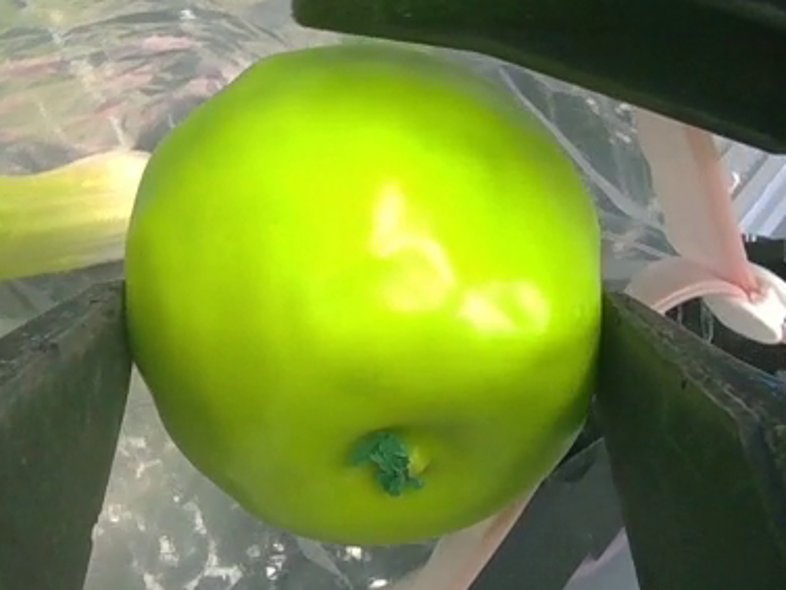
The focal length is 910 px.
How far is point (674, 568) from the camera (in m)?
0.11
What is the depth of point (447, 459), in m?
0.12
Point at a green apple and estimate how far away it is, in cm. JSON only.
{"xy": [361, 240], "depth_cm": 11.5}
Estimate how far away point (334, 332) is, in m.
0.11
